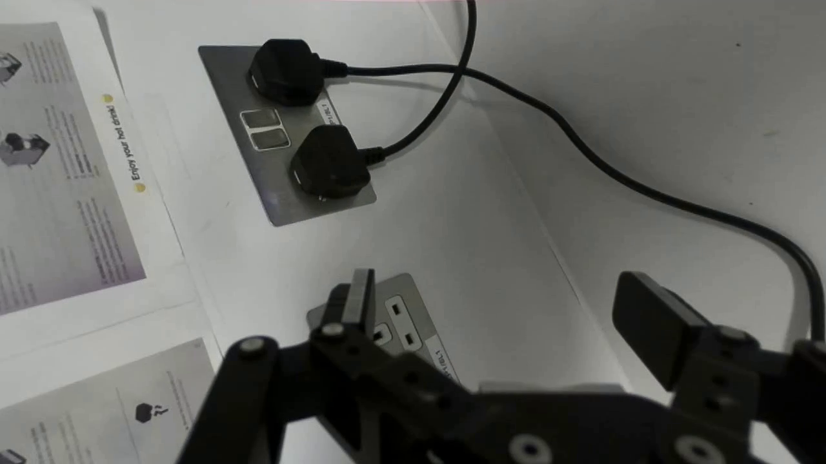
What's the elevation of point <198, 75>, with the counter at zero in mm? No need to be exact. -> It's 253 mm up.
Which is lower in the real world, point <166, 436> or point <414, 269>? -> Point <414, 269> is lower.
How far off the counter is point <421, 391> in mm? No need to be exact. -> Its height is 309 mm.
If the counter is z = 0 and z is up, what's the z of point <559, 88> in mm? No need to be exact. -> Its height is 0 mm.
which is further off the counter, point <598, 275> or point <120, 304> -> It's point <120, 304>.
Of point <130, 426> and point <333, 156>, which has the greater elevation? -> It's point <130, 426>.
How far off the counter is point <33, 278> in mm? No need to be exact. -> Its height is 368 mm.
